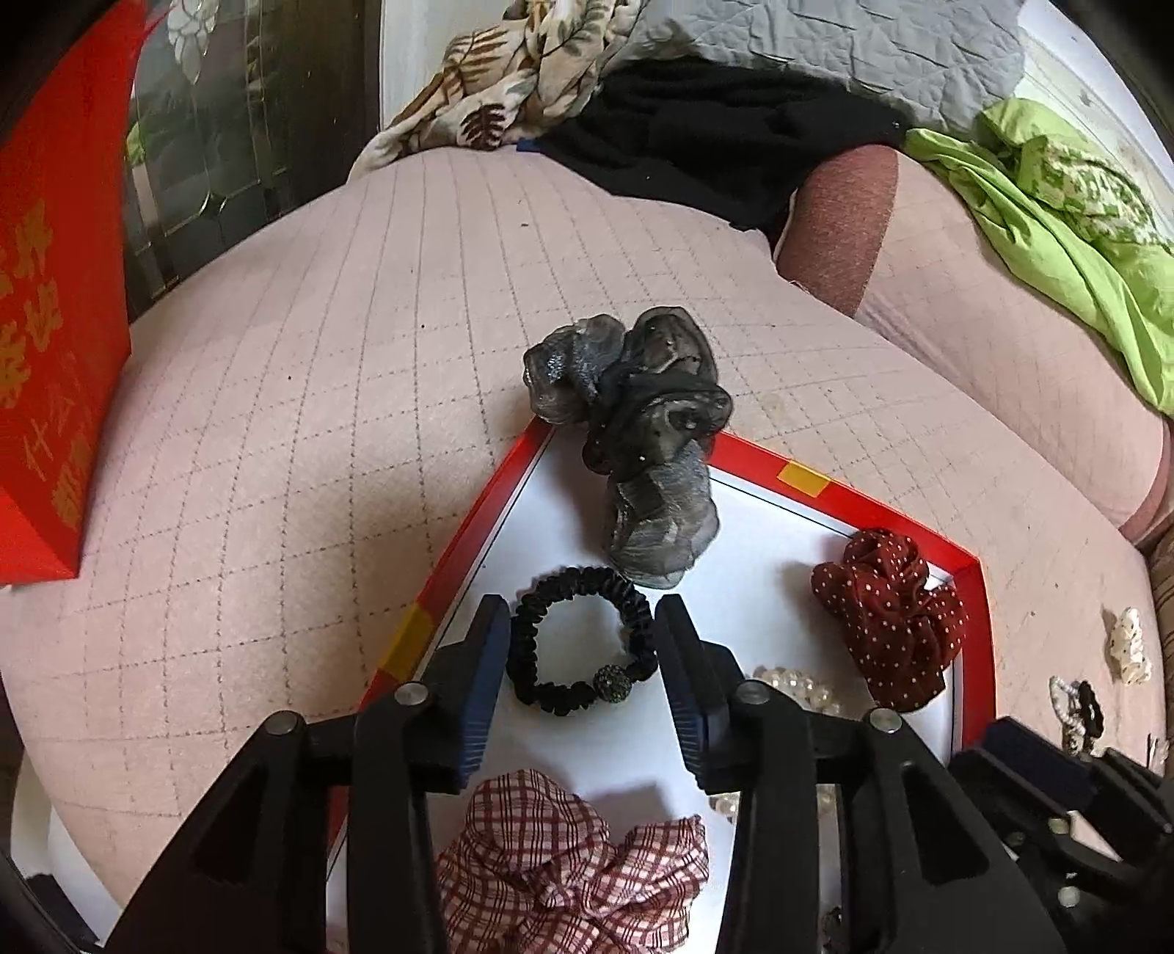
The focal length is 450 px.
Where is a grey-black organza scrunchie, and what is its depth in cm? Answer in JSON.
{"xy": [639, 434], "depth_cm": 12.1}
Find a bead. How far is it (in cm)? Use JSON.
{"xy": [613, 684], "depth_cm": 14.4}
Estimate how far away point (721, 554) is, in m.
0.193
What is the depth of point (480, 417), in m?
0.226
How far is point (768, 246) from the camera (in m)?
0.454
